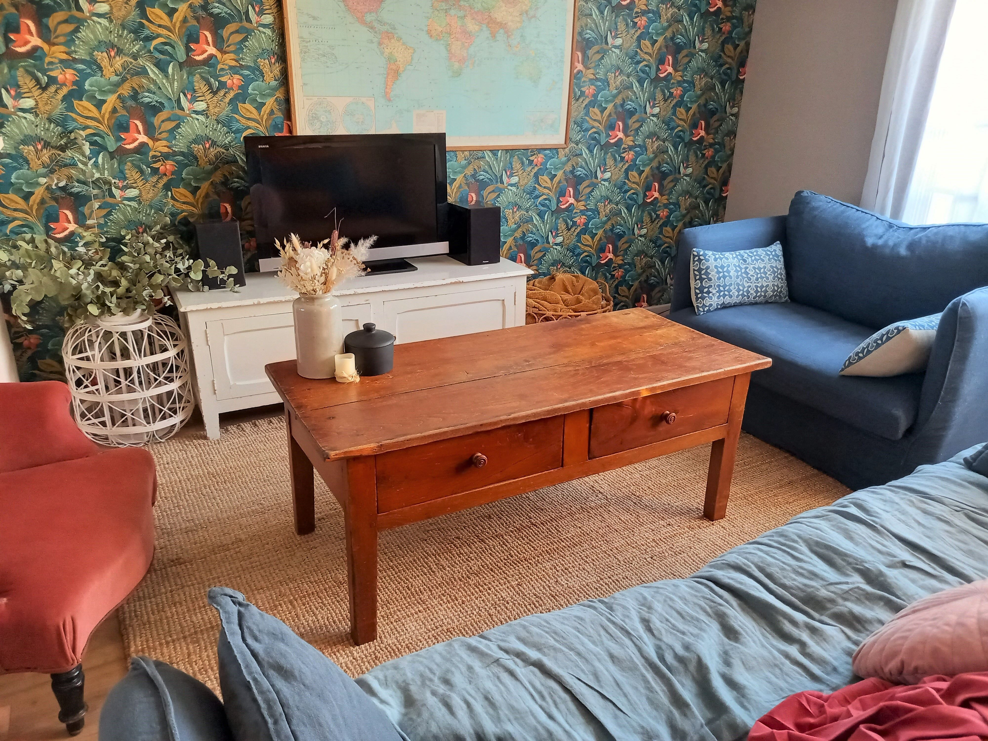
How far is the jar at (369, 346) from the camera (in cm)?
184.5
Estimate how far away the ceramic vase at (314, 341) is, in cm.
180.2
